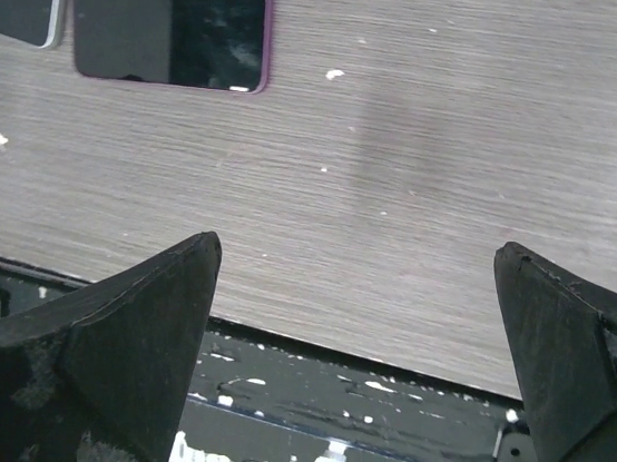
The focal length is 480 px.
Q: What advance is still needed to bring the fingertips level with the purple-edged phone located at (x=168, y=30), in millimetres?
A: Estimated 210 mm.
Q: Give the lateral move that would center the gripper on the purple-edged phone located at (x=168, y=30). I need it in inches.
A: Close to 5.1 in left.
